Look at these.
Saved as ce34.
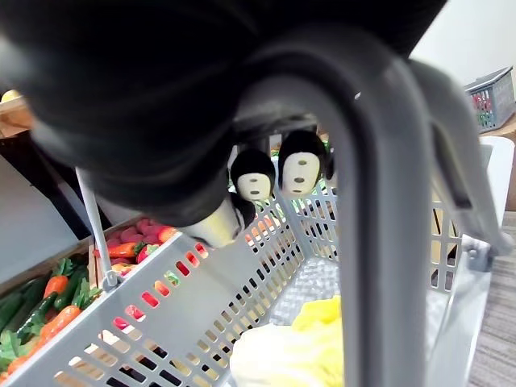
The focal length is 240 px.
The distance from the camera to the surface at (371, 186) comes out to 48 mm.
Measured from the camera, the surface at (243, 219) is 120 mm away.
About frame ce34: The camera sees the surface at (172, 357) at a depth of 257 mm.
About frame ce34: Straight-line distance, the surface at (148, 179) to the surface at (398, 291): 63 mm.
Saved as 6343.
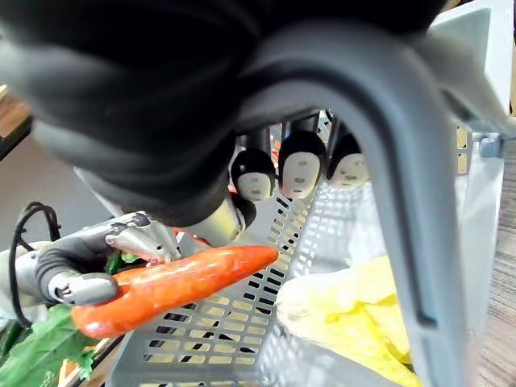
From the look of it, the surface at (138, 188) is 70 mm from the camera.
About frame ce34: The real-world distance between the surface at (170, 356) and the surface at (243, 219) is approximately 221 mm.
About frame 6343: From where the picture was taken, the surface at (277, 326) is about 337 mm away.
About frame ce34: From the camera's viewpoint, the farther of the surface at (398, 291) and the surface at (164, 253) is the surface at (164, 253).
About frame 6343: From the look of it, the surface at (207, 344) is 282 mm from the camera.
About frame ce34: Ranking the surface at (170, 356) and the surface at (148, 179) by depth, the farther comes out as the surface at (170, 356).
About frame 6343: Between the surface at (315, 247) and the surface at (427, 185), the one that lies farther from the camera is the surface at (315, 247).
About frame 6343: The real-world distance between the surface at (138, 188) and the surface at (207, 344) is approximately 271 mm.
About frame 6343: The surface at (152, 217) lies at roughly 86 mm from the camera.
